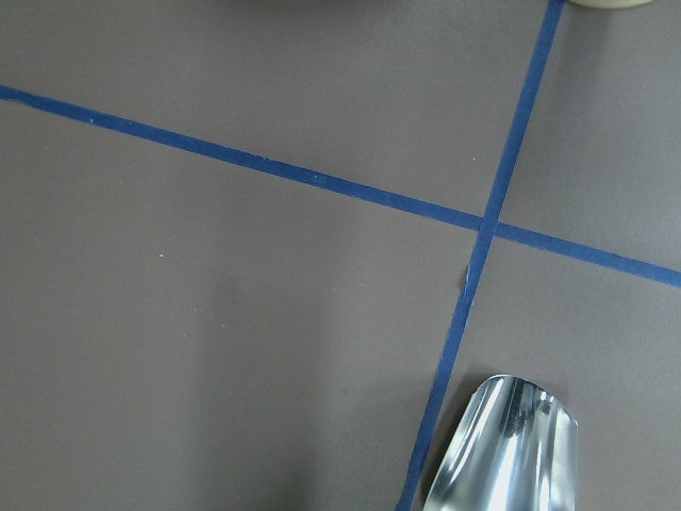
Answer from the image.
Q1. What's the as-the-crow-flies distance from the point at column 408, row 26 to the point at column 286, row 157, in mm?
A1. My estimate is 120 mm.

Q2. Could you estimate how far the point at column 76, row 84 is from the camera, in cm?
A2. It's about 34.5 cm away.

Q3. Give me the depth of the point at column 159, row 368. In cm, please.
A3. I'd say 35.3 cm.

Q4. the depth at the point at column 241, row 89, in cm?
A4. I'd estimate 33.9 cm.

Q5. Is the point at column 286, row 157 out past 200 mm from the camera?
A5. Yes.

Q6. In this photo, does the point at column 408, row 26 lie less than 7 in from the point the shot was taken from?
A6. No.

